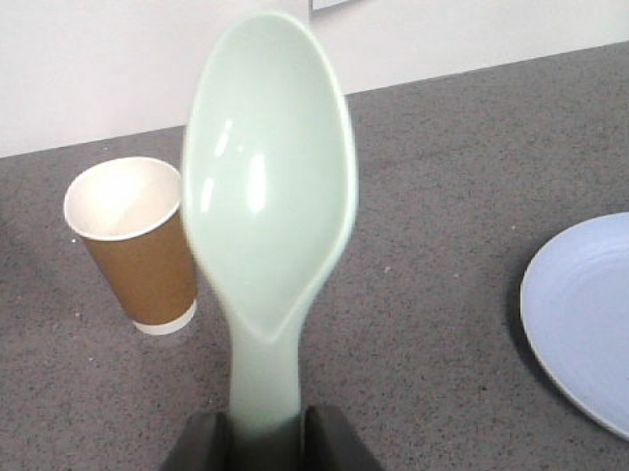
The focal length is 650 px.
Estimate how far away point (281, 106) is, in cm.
16.2
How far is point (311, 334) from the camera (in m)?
0.526
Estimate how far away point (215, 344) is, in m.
0.529
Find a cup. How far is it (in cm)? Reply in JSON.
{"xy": [122, 204], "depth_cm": 50.5}
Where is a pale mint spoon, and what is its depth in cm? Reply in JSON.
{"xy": [269, 155], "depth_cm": 15.9}
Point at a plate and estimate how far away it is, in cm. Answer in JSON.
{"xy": [611, 290], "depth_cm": 51.0}
